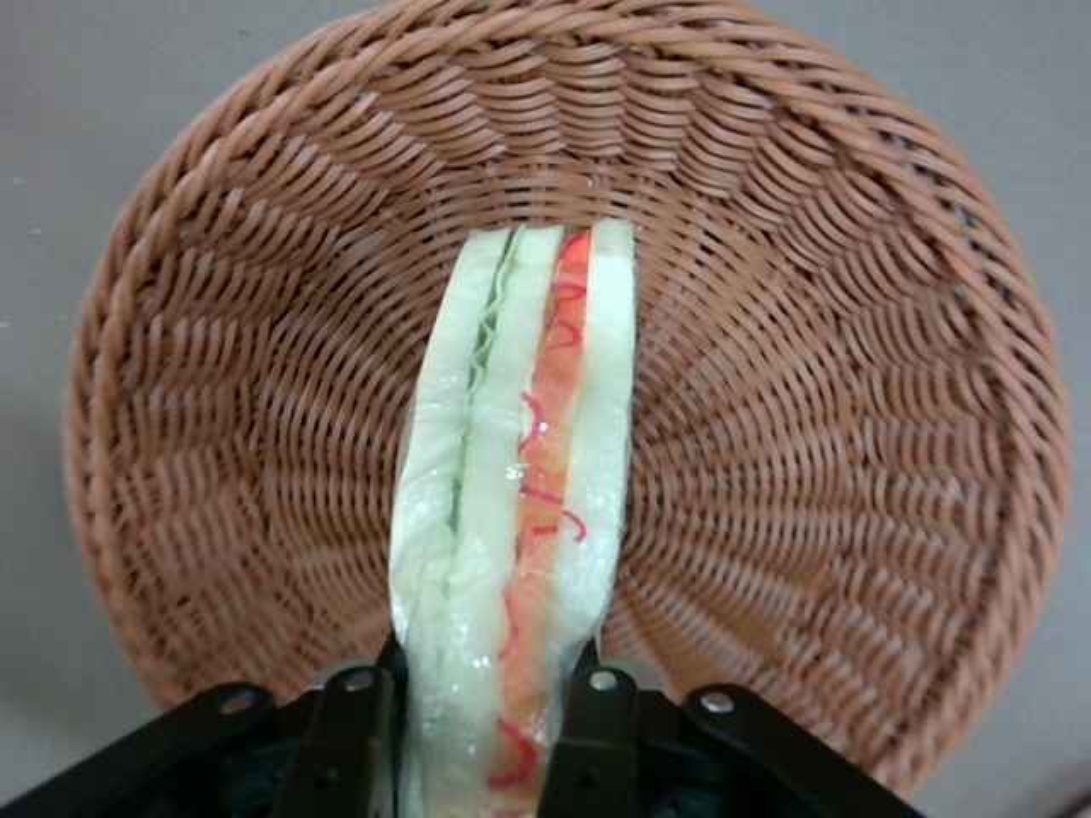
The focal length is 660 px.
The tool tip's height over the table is ninety-three millimetres.
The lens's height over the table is two hundred thirty-five millimetres.
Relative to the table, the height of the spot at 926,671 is fifty-three millimetres.
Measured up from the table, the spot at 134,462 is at forty-five millimetres.
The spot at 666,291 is seventeen millimetres above the table.
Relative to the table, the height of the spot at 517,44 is fifty millimetres.
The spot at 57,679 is zero millimetres above the table.
